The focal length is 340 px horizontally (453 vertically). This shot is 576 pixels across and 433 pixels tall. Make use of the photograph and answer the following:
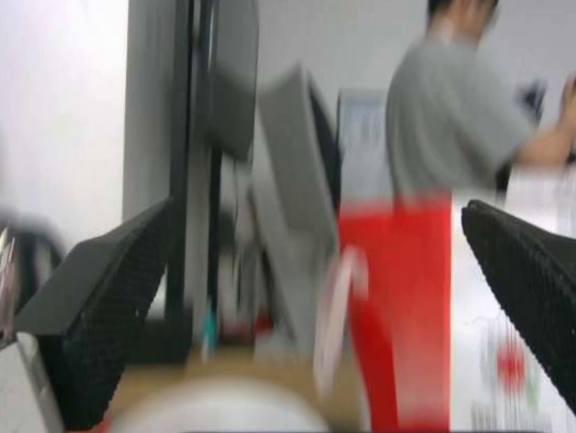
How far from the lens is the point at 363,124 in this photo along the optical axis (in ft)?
8.683

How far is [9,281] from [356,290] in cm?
75.9

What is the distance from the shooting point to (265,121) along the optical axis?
194.7 cm

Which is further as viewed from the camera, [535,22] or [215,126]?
[535,22]

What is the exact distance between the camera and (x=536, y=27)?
9.624ft

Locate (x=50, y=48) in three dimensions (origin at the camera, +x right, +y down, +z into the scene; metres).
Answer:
(-0.562, -0.297, 0.795)

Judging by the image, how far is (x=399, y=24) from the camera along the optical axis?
292.2 cm

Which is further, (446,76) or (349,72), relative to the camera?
(349,72)

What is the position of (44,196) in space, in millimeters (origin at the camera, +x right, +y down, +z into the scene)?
(-584, -37, 812)

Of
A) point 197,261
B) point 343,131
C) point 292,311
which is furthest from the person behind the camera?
point 292,311

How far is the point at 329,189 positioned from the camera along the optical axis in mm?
1812

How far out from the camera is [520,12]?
2933 millimetres

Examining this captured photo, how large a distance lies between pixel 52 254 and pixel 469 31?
48.79 inches

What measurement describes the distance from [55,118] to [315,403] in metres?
0.762

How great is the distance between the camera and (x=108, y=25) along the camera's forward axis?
79.7 centimetres

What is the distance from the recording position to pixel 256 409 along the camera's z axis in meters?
0.444

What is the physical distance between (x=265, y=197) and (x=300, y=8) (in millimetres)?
1285
